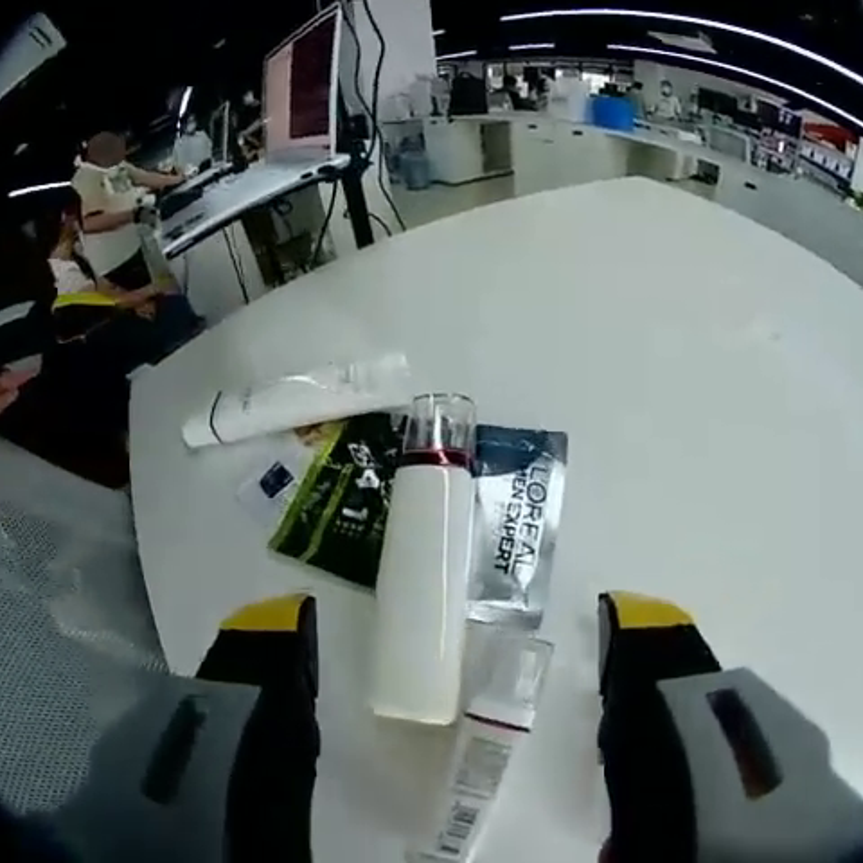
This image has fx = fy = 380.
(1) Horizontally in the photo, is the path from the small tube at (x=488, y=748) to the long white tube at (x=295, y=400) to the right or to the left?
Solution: Left
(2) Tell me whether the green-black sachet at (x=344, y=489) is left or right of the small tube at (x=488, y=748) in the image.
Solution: Left
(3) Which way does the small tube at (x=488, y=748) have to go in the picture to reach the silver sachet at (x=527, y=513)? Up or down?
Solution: Up
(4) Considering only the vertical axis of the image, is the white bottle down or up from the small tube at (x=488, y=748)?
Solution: Up
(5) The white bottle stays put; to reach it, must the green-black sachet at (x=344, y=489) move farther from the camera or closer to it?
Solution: Closer
